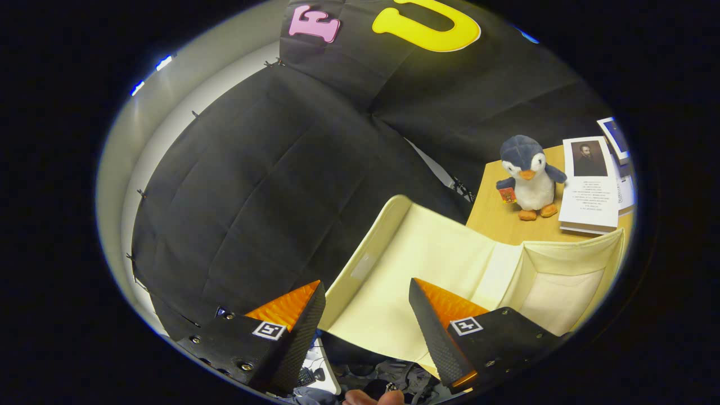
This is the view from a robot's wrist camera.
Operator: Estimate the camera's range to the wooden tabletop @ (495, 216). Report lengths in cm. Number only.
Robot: 46.0
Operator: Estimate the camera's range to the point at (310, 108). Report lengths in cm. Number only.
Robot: 71.6
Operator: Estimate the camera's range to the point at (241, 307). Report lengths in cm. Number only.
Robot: 58.3
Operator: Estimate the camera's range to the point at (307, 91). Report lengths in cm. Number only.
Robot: 69.5
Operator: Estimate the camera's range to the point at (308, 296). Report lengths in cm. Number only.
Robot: 11.2
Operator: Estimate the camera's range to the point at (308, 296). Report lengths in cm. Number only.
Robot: 11.2
